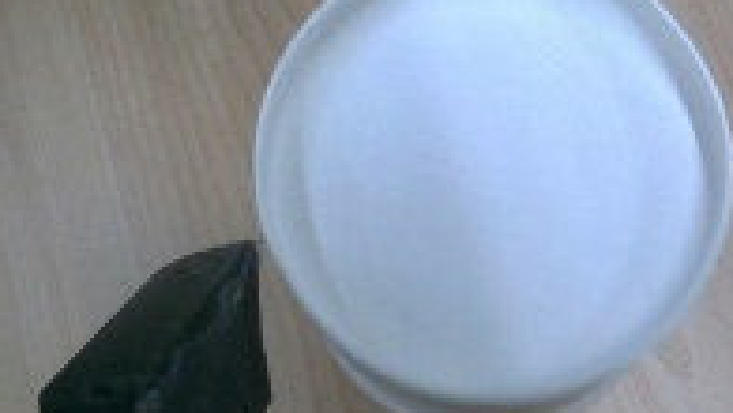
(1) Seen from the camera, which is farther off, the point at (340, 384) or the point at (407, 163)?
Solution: The point at (340, 384), by depth.
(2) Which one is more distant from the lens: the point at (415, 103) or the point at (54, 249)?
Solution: That would be the point at (54, 249).
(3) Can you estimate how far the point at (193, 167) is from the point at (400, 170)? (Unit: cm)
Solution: Looks like 20 centimeters.
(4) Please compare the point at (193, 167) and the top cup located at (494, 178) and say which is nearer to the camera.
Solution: The top cup located at (494, 178) is closer to the camera.
